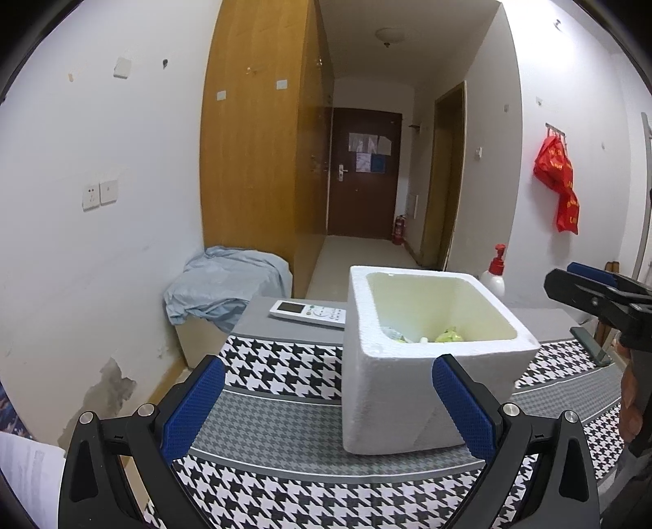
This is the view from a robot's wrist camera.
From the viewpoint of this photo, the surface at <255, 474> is 20.5 cm away.
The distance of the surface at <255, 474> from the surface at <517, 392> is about 40.3 cm.
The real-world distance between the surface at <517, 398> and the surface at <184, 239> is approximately 149.2 cm.
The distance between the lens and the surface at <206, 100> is 104.6 cm.
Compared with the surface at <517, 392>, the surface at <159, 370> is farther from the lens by 70.4 cm.
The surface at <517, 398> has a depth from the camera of 28.6 cm.
